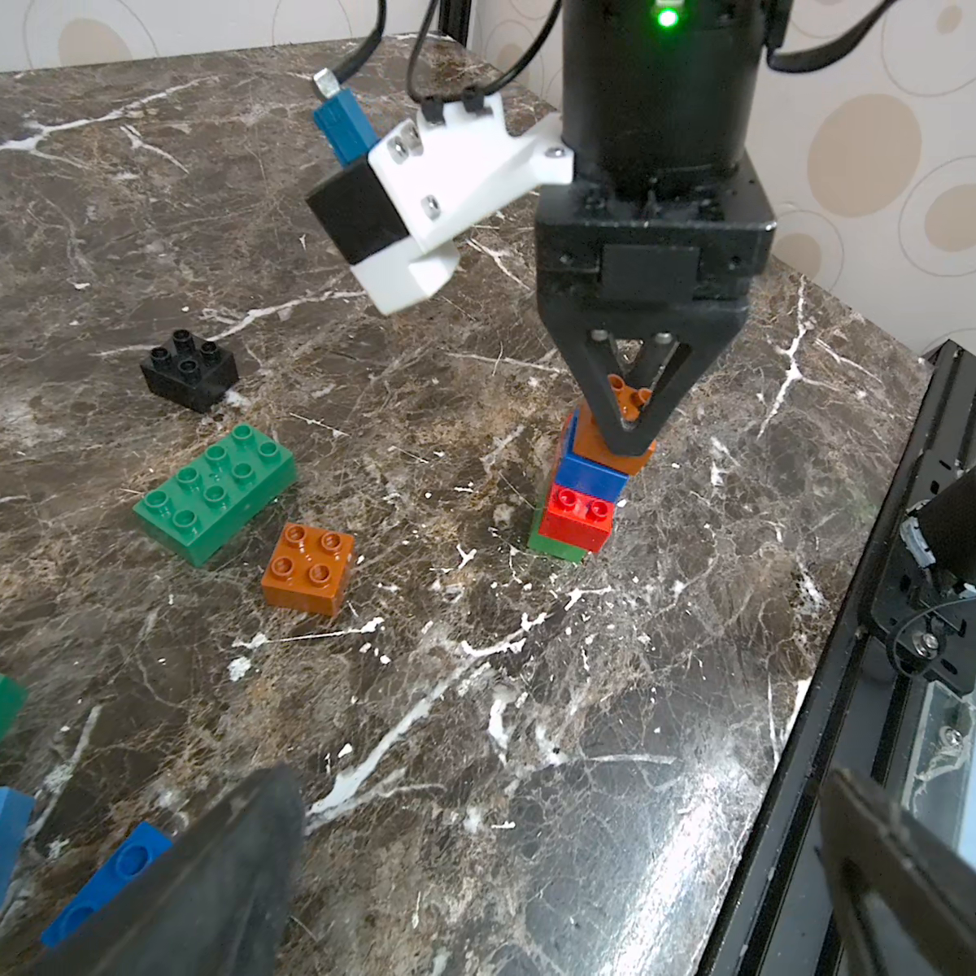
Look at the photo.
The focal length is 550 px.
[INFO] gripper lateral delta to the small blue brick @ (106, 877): Left 5 inches
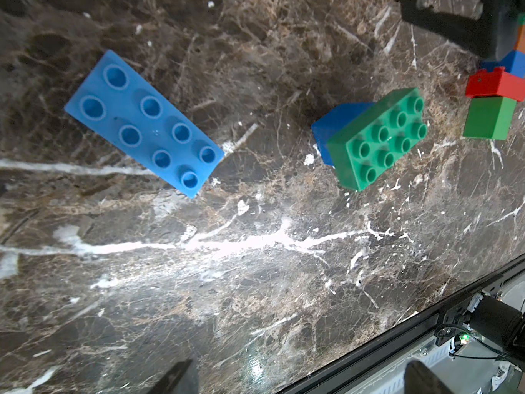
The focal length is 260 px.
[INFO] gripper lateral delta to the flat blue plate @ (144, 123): Left 3 inches
